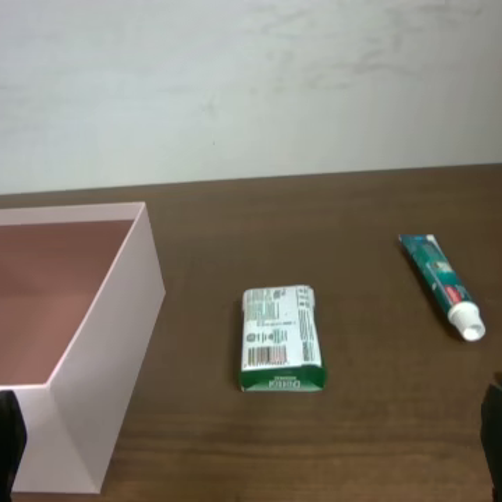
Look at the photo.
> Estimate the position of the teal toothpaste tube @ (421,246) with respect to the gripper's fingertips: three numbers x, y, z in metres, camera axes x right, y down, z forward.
(0.167, -0.038, 0.319)
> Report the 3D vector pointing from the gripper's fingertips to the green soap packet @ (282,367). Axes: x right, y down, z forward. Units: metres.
(0.027, 0.041, 0.196)
